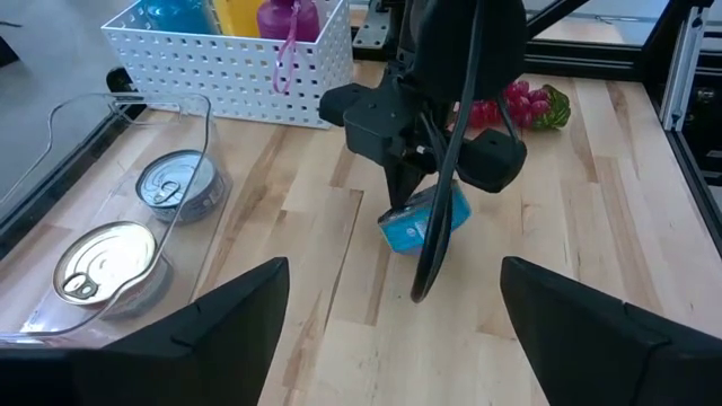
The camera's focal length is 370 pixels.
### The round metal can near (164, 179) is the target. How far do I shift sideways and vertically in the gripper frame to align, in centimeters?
23.3cm to the left / 5.4cm down

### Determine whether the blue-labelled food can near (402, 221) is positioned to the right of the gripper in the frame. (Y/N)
Y

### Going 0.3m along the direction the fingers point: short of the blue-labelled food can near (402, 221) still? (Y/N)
N

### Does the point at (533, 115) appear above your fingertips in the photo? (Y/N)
Y

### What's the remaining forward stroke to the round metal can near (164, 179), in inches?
11.4in

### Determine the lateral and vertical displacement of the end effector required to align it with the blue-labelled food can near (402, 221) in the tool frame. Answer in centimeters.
2.4cm to the right / 7.4cm down

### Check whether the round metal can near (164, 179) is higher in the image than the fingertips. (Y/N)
Y

